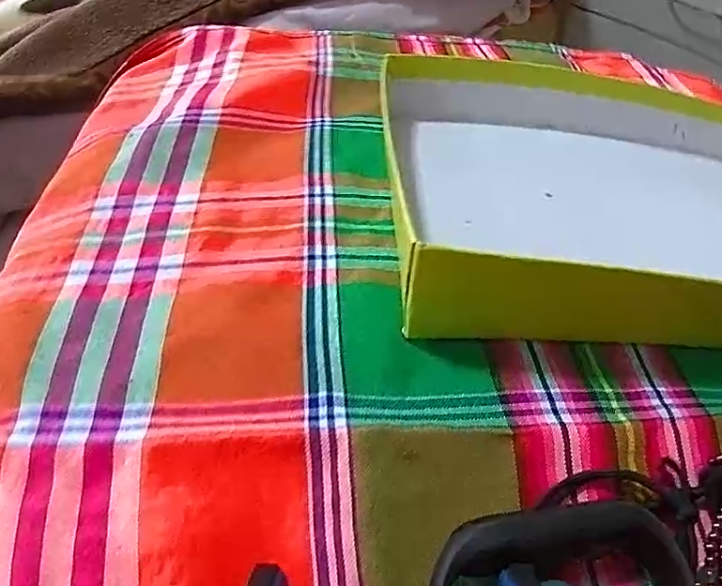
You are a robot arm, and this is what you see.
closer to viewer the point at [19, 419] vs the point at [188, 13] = point at [19, 419]
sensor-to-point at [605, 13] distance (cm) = 81
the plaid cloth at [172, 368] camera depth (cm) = 15
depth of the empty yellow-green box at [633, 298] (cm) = 15
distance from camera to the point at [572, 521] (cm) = 11
